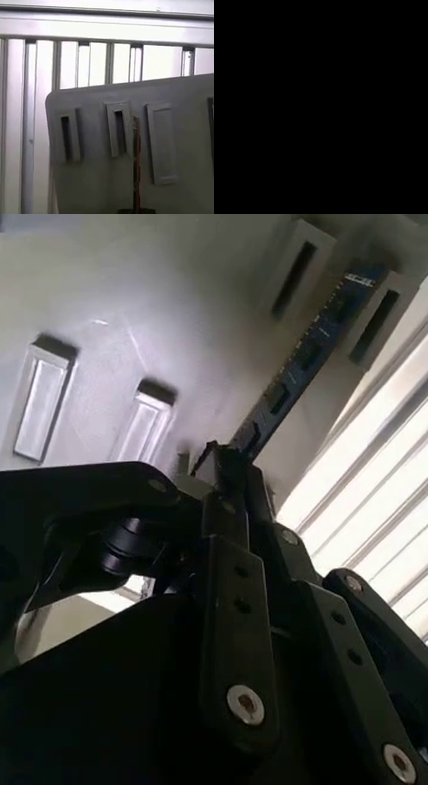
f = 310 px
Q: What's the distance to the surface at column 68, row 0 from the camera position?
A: Depth: 23.4 cm.
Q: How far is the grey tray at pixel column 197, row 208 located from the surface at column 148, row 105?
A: About 8.5 cm apart.
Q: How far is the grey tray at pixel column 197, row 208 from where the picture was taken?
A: It's roughly 22.8 cm from the lens.
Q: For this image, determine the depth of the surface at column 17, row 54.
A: About 23.5 cm.
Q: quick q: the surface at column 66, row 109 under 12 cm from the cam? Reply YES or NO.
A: NO
